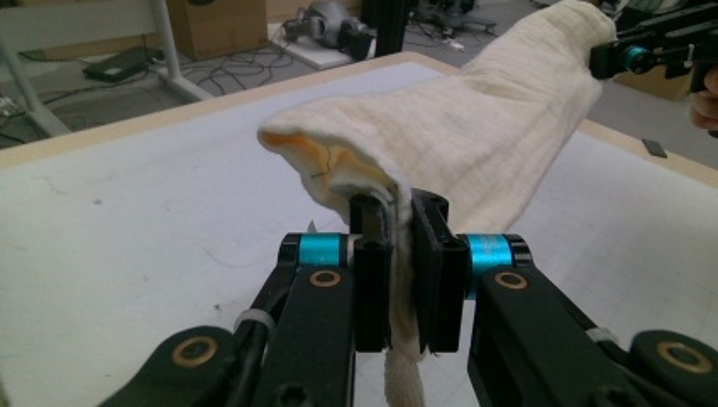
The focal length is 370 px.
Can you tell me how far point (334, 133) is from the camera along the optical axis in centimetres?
10.9

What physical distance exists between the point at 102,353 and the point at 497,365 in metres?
0.232

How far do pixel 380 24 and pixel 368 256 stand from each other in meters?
1.514

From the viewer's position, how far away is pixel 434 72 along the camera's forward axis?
617 millimetres

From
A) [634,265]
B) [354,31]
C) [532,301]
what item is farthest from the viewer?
[354,31]

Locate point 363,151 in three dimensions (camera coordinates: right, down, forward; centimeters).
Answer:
(0.1, -1.5, 10.7)

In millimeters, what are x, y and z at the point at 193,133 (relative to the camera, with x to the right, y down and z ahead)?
(-179, -76, 397)

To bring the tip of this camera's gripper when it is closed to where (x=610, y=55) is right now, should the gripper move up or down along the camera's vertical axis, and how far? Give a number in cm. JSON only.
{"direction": "up", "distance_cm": 11.3}

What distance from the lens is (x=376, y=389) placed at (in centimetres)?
21.0

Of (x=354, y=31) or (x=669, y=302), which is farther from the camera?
(x=354, y=31)

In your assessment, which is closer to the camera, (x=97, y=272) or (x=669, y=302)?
(x=97, y=272)

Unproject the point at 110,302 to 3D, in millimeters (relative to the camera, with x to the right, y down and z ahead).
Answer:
(-160, 64, 235)

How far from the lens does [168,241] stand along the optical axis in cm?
27.9

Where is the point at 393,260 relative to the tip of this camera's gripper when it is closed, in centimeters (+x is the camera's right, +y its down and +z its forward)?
(-0.1, 0.7, -1.9)

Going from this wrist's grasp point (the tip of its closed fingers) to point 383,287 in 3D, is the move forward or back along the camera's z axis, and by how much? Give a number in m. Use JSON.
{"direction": "back", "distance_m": 0.034}

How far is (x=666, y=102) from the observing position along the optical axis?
2.474 metres

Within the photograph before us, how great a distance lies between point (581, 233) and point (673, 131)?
8.040ft

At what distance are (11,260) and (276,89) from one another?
35.0cm

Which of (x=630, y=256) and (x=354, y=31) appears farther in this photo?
(x=354, y=31)

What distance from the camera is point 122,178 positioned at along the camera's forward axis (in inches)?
12.95

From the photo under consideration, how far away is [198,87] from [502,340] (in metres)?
1.998

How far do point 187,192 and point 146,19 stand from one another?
173.3cm

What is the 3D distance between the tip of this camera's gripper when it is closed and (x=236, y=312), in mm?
167

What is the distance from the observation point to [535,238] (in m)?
0.322

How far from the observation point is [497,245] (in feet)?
0.270

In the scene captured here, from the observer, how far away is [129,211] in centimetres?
29.9

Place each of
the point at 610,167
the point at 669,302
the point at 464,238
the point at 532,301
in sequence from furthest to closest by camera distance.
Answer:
1. the point at 610,167
2. the point at 669,302
3. the point at 464,238
4. the point at 532,301
